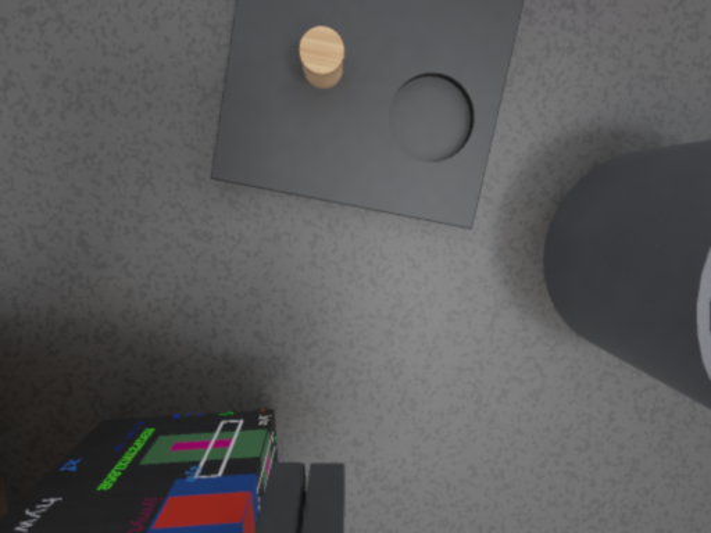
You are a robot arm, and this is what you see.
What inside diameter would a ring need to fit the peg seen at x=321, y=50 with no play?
1.4 cm

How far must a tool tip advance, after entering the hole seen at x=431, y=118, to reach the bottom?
0.5 cm

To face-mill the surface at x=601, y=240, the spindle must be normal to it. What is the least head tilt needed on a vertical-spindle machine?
90 degrees

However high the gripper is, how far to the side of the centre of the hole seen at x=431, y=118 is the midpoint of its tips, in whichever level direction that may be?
11.5 cm

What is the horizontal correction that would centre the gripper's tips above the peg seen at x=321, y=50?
12.3 cm

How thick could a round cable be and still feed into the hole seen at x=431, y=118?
3.1 cm

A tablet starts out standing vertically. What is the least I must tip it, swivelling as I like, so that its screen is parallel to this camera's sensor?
81 degrees

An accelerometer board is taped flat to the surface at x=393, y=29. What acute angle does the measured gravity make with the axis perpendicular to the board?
0 degrees

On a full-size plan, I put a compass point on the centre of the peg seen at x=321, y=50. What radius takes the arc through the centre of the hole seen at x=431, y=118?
4.2 cm

